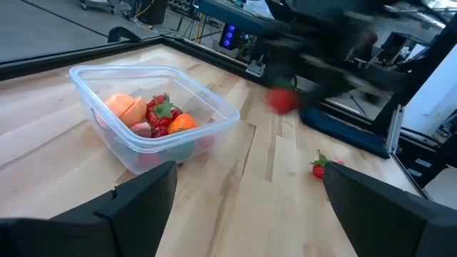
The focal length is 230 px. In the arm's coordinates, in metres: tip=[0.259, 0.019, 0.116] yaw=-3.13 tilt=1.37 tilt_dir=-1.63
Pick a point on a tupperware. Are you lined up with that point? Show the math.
Tupperware: pixel (145, 81)
Spot straight below the gripper: below the image
Error right in the image ≈ -0.121 m
Error up in the image ≈ 0.272 m
Image right, in the arm's axes = (cos(yaw), sin(yaw)) = (cos(-3.13), sin(-3.13)) = (-1.000, -0.012)
Image up, in the arm's axes = (-sin(yaw), cos(yaw)) = (0.012, -1.000)
Move = error right × image right + error up × image up = -0.121 × (-1.000, -0.012) + 0.272 × (0.012, -1.000) = (0.124, -0.271) m
Goal = tip + move = (0.259, 0.019) + (0.124, -0.271) = (0.383, -0.252) m
Length of the move = √(0.124² + (-0.271)²) = 0.298 m
Lined up (within 0.02 m)? 0.298 ≥ 0.02, so no
